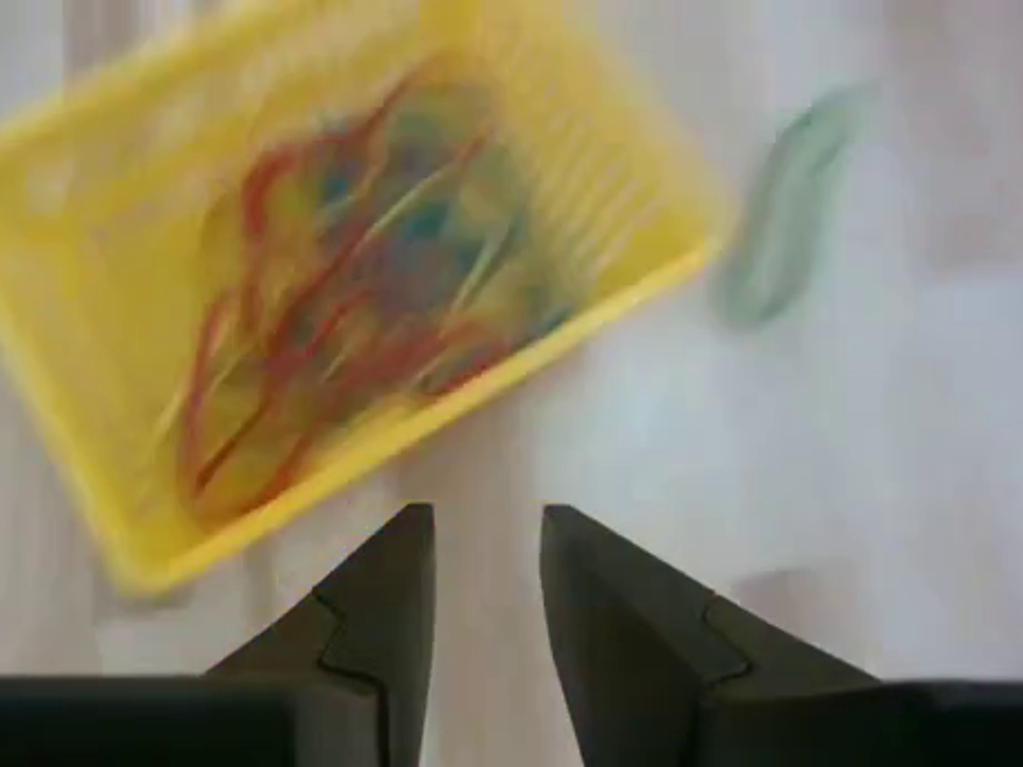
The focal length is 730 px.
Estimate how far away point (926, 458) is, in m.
0.21
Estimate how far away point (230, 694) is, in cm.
3.5
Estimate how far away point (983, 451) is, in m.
0.21
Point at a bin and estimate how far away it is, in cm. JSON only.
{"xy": [108, 536], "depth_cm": 14.9}
